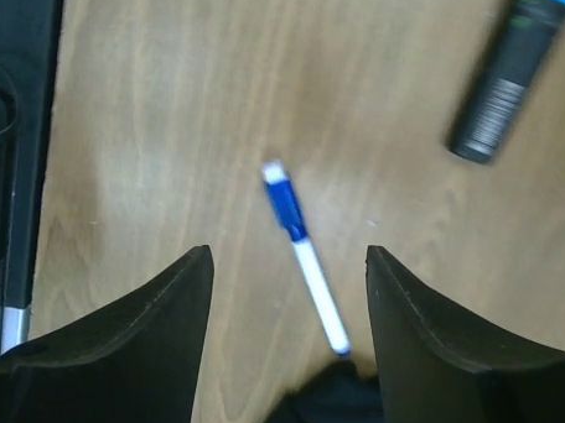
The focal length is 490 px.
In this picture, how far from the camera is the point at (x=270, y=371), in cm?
Around 27.2 centimetres
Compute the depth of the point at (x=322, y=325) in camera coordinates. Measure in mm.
Around 260 millimetres
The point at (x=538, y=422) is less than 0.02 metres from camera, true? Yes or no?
No
